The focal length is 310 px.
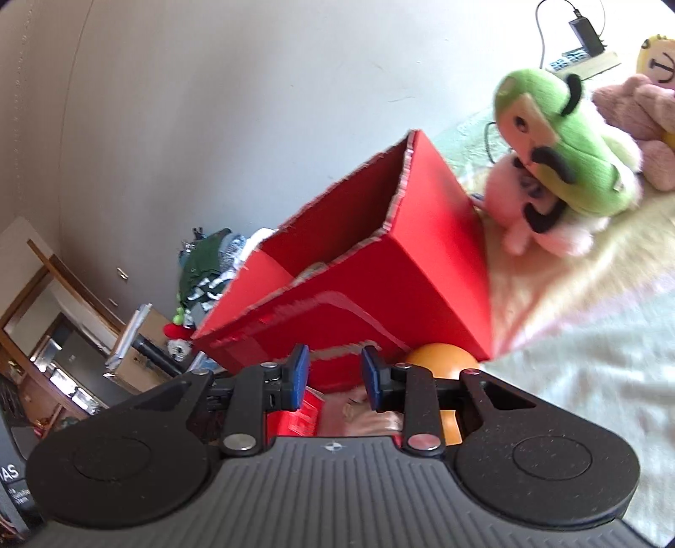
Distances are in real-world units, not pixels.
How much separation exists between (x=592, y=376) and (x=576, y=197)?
117 millimetres

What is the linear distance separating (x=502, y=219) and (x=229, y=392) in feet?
0.844

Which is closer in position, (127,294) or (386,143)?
(386,143)

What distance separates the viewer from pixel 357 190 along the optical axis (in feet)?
1.186

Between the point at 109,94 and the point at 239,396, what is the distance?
4.106 feet

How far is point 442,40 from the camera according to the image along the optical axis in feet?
1.661

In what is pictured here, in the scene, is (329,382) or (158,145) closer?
(329,382)

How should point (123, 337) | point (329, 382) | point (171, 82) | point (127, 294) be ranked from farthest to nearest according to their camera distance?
point (127, 294) > point (123, 337) > point (171, 82) > point (329, 382)

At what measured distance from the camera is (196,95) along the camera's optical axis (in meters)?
0.742

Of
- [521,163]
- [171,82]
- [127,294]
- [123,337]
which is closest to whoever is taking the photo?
[521,163]

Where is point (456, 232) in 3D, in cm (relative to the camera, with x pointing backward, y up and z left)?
(-24.0, 3.3, -9.8)

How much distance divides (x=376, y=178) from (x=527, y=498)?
13.44 inches

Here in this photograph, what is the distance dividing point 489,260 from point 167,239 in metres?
1.297

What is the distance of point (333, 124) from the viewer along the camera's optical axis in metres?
0.722

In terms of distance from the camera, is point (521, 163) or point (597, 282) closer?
point (597, 282)

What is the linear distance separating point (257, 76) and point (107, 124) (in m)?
0.704

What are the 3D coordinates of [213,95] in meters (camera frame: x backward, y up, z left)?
(-0.732, 0.499, 0.339)

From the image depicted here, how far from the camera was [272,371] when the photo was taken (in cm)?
9.7

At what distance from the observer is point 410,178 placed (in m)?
0.205

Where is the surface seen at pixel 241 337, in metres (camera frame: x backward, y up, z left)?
(-0.283, -0.059, 0.088)

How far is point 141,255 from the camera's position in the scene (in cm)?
138.5

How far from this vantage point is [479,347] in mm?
198

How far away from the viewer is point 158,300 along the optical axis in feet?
5.340
